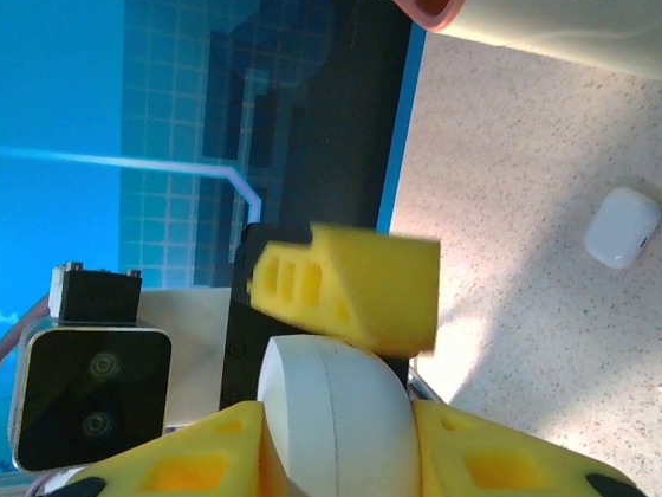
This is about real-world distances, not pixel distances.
How much distance lies between the spot at pixel [173, 302] and the spot at pixel [129, 58], point to point? No need to be exact. Say it as you would aloud. Fifty-seven centimetres
How much distance lies between the spot at pixel [467, 148] and the spot at pixel [471, 189], point to point? No need to be exact. Say it as you would aloud. Five centimetres
How much distance lies between the spot at pixel [480, 147] and the spot at pixel [602, 342], point to point? No need to be exact. Say it as you would aloud. Twenty-six centimetres
depth of the spot at pixel [602, 342]
No need to be exact. Say it as you would aloud. Thirty-eight centimetres
The spot at pixel [467, 148] is how far from the camera? No need to be exact. Say it as you would aloud. Fifty-seven centimetres
